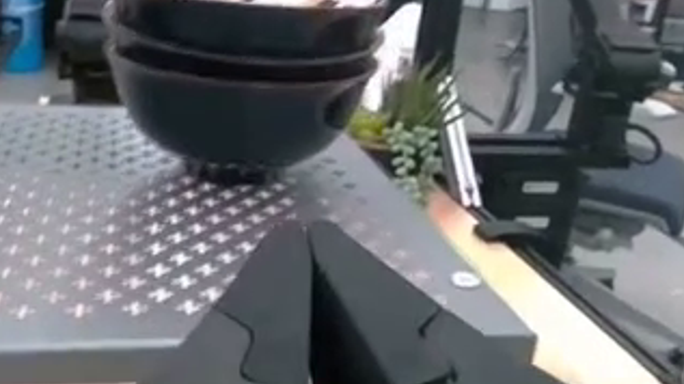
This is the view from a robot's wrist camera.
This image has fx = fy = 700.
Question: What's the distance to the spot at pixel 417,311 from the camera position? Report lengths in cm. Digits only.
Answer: 7.7

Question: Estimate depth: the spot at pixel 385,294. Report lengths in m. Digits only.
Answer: 0.081

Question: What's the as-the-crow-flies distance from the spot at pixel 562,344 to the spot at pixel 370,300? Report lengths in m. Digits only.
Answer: 0.461

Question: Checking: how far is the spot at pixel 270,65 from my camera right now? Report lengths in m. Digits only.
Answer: 0.247

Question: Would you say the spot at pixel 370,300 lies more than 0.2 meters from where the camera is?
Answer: No

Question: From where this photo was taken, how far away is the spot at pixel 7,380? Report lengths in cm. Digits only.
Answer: 18.1

